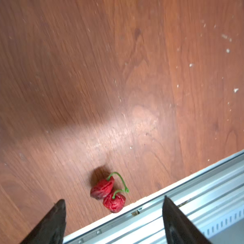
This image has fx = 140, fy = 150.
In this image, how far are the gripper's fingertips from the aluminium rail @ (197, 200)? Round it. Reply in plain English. Right now, the aluminium rail @ (197, 200) is 9 inches from the gripper tips.
